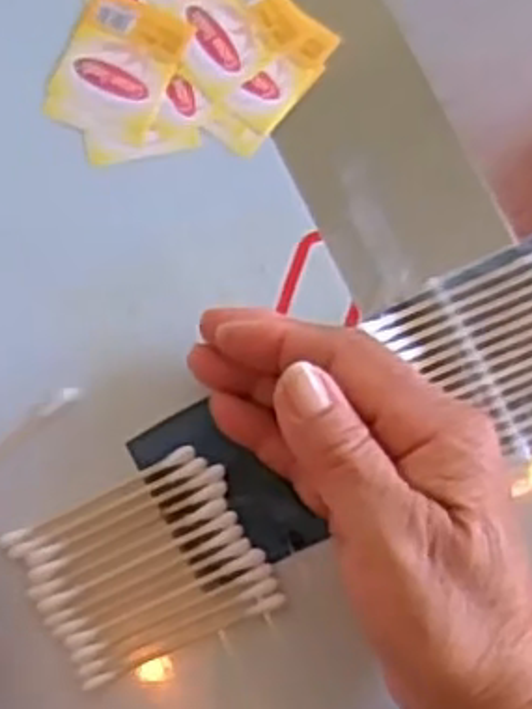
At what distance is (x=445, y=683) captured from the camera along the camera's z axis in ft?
0.943

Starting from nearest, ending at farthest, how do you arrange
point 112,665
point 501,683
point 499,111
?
point 501,683 < point 112,665 < point 499,111

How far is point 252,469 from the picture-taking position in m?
0.365

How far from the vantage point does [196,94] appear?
39.3cm

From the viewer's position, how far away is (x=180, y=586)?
1.181 ft

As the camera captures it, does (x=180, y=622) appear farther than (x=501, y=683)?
Yes

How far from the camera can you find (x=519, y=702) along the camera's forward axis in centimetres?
28.4

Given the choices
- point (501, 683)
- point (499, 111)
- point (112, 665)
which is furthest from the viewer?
point (499, 111)

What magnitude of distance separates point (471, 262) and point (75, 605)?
175 millimetres

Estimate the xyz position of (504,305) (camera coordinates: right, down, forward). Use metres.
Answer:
(0.077, -0.015, 0.374)

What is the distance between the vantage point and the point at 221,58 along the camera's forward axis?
0.395 m

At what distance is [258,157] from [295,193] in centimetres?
1.8

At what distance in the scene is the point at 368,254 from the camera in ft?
1.254

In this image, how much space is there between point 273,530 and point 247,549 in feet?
0.035

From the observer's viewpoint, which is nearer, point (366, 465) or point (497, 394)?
point (366, 465)

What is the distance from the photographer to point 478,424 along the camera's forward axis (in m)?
0.306

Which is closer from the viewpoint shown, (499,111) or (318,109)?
(318,109)

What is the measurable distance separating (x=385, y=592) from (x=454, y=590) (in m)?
0.018

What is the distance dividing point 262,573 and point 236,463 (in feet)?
0.123

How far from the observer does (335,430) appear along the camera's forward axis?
0.999ft

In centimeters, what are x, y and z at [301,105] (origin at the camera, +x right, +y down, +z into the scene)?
(1.1, -8.5, 39.1)

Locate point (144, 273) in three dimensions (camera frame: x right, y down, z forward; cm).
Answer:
(-4.3, -2.8, 38.8)

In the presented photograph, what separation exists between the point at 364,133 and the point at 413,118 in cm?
1.7
